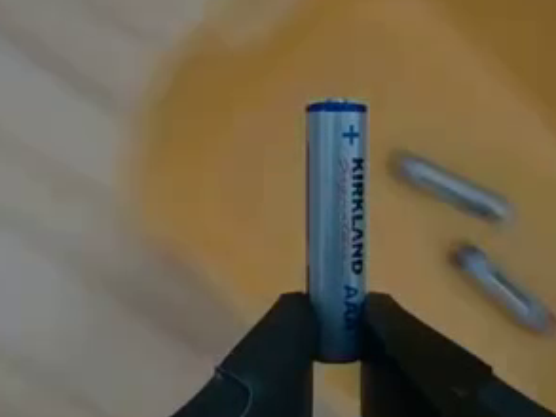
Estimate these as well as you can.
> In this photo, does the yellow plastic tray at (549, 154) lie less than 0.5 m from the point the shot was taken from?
Yes.
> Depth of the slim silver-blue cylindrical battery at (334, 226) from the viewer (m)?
0.097 m, roughly.
